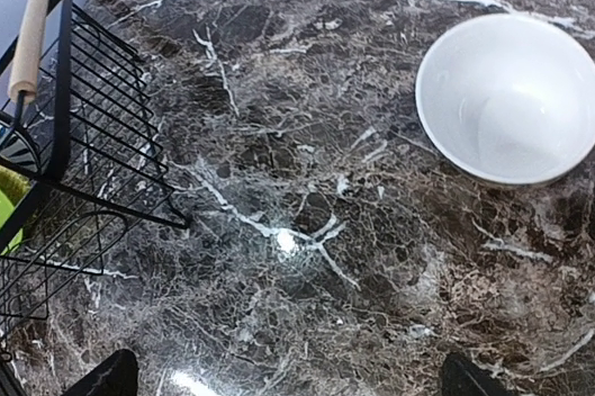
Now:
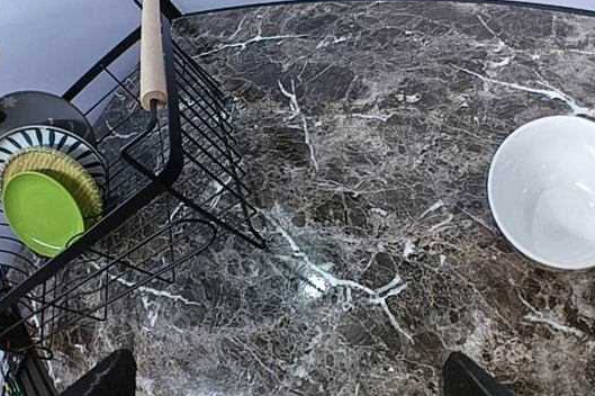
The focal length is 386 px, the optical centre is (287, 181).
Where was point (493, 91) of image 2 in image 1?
[419, 5]
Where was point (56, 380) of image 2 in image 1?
[22, 381]
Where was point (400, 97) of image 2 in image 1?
[319, 25]
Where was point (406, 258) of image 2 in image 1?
[340, 195]
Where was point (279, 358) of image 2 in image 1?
[221, 323]
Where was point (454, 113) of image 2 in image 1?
[379, 33]
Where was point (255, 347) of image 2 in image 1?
[196, 314]
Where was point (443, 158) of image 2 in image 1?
[370, 81]
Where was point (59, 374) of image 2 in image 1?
[23, 374]
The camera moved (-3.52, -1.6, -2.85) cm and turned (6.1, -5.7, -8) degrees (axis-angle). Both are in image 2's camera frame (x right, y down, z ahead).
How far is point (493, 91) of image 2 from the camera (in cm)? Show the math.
In image 1: (419, 5)
Lens distortion: too large to triangulate
Estimated depth: about 33.8 cm
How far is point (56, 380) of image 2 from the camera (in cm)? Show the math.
In image 1: (22, 381)
Lens distortion: too large to triangulate
Estimated depth: about 43.0 cm
